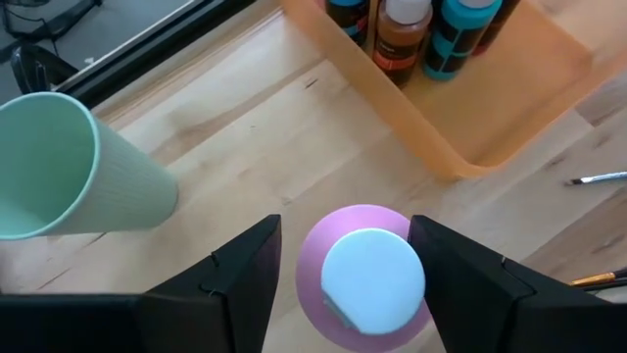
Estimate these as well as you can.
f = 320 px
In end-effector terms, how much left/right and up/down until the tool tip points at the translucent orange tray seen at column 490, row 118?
Right: 12.7 cm, up: 1.6 cm.
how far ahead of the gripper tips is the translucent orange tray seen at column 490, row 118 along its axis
15.4 cm.
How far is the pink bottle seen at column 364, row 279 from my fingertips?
3.0 cm.
